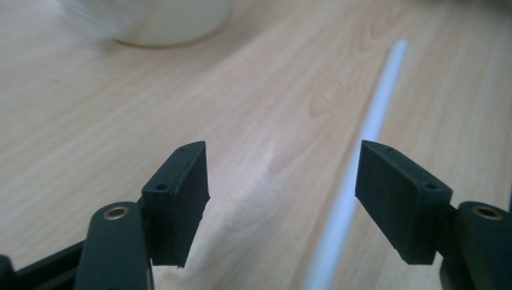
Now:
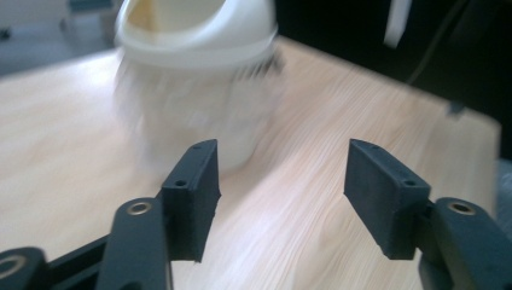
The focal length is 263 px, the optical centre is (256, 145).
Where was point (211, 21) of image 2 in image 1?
out of view
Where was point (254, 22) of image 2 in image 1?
out of view
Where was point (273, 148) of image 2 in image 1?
[253, 19]
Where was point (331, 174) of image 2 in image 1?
[325, 47]
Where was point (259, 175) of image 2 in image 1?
[233, 48]
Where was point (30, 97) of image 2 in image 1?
out of view
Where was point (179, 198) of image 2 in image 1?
on the gripper
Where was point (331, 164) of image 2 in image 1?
[326, 37]
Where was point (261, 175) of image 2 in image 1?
[236, 48]
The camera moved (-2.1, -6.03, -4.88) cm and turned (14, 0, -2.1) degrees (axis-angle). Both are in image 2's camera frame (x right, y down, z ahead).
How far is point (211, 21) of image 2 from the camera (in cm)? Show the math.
In image 1: out of view, so can't triangulate
Estimated depth ≈ 18.4 cm
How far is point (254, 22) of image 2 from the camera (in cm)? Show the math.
In image 1: out of view, so can't triangulate
Estimated depth ≈ 19.6 cm
